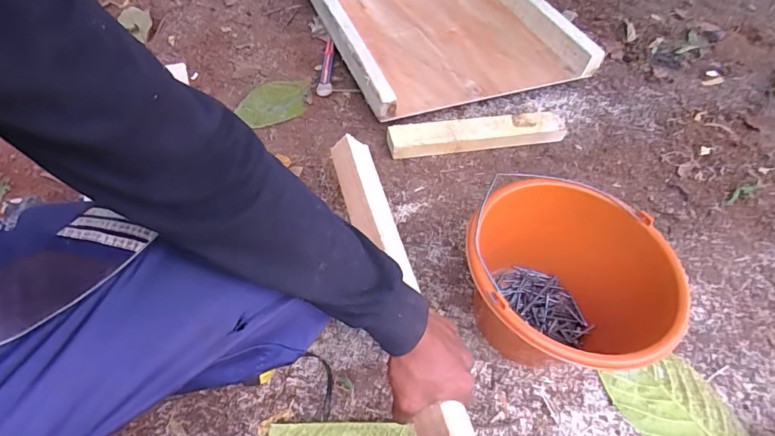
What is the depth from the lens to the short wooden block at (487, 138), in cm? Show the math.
Opposite edges: (387, 143), (566, 127)
Actual size parallel to the image plane ≈ 35.3 cm
Size in the image = sqrt((566 - 387)^2 + (143 - 127)^2) = 180 px
Focal length ≈ 440 px
Distance from the camera = focal length * actual size / size in the image = 440 * 35.3 / 180 = 86.3 cm
